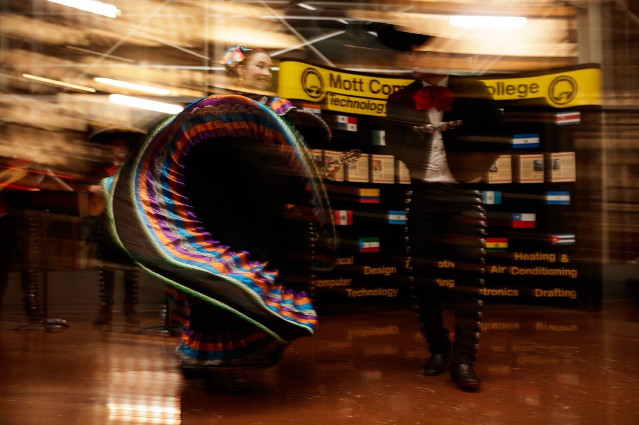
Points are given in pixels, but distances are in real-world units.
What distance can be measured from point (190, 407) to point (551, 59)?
12.6ft

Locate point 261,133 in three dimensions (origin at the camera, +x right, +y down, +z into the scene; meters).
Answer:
(-0.22, -0.30, 2.32)

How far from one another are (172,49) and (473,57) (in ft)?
8.20

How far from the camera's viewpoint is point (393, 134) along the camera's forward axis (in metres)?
2.75

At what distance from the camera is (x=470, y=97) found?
2.66 m

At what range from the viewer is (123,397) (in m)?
2.33

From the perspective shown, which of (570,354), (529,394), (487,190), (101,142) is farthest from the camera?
(487,190)

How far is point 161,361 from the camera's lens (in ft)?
9.95

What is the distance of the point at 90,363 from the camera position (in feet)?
9.68

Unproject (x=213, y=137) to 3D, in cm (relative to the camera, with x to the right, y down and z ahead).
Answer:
(-40, -28, 230)

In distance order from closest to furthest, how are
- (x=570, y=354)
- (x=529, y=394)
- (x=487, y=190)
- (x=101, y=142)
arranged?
(x=529, y=394) < (x=570, y=354) < (x=101, y=142) < (x=487, y=190)

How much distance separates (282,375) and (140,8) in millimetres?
3729

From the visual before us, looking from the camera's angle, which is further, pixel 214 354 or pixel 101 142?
pixel 101 142

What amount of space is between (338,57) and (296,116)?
7.78 ft

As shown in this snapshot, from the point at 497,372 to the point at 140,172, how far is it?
1.77 m

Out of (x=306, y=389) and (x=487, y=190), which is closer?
(x=306, y=389)

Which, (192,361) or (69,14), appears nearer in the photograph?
(192,361)

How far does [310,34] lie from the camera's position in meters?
5.11

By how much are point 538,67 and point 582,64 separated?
0.35 metres

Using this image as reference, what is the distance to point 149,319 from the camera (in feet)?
14.7

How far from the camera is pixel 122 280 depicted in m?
4.83

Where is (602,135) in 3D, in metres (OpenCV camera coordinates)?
(2.35, -0.64, 5.09)

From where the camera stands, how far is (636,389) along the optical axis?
2428 millimetres
